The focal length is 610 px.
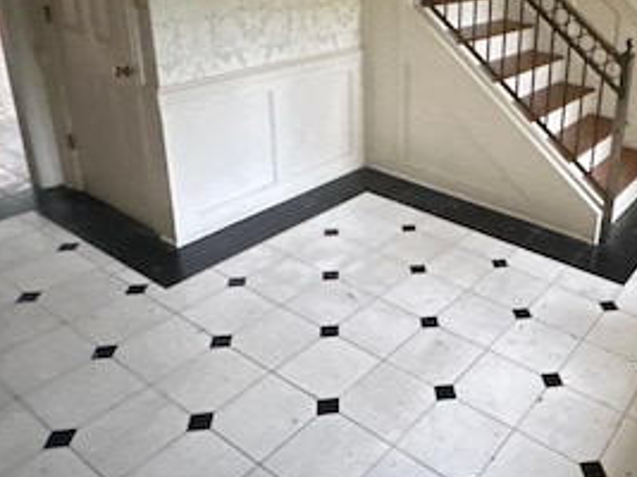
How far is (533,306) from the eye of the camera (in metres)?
3.06

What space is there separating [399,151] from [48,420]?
2.57 m

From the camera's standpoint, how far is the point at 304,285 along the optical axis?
11.2ft

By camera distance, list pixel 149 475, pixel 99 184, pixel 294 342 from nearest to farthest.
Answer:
pixel 149 475
pixel 294 342
pixel 99 184

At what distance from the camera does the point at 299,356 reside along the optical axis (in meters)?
2.94

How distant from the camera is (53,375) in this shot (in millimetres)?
3015

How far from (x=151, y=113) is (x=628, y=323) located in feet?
8.95

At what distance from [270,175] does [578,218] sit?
6.52ft

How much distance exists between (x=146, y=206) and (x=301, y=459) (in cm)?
202

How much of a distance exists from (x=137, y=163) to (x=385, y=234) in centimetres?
146

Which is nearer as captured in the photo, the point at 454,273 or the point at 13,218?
the point at 454,273

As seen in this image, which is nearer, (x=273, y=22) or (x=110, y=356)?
(x=110, y=356)

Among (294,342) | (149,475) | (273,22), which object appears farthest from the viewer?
(273,22)

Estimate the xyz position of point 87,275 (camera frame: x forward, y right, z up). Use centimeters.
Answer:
(367, -111, -14)

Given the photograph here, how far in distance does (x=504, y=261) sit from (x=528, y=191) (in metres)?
0.57

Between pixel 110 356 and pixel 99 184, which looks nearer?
pixel 110 356

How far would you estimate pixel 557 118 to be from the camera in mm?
3888

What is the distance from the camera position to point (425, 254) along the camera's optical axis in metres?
3.57

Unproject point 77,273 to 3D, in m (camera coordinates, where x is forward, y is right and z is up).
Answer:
(3.69, -1.16, -0.13)

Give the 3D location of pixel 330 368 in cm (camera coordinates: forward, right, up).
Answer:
(285, 9, -54)

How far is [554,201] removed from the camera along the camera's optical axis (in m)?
3.59

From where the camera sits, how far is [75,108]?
4.22 metres

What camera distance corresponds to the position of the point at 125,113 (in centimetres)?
375
